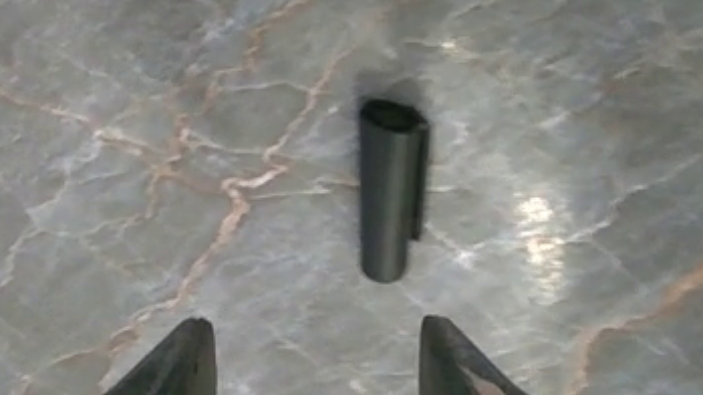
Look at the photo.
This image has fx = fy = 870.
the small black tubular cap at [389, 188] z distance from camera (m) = 0.171
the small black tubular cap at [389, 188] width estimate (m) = 0.014
